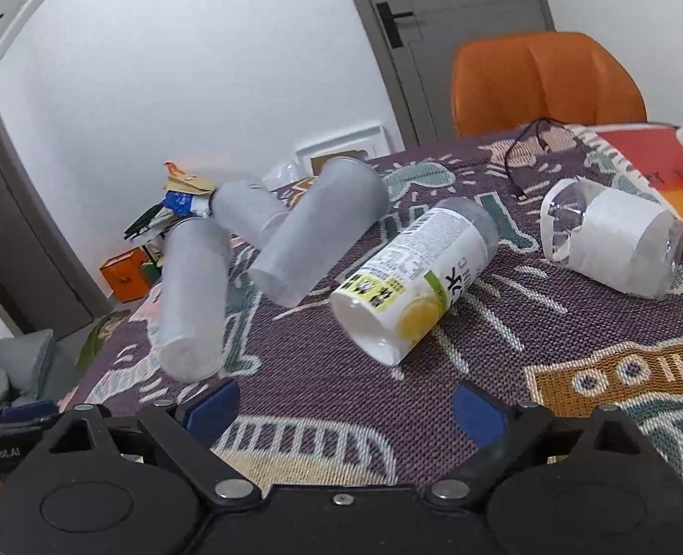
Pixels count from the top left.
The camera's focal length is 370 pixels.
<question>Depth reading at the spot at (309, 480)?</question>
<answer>About 18.6 cm.</answer>
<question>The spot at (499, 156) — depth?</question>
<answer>About 42.7 cm.</answer>
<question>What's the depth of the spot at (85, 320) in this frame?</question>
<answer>About 245.1 cm.</answer>
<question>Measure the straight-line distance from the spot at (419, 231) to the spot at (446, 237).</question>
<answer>About 1.9 cm.</answer>
